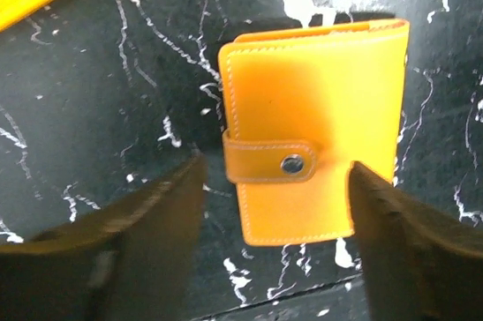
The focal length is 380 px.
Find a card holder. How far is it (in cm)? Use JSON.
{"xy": [313, 78], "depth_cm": 14.9}
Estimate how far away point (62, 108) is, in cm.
16.1
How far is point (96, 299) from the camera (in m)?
0.067
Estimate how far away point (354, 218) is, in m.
0.141
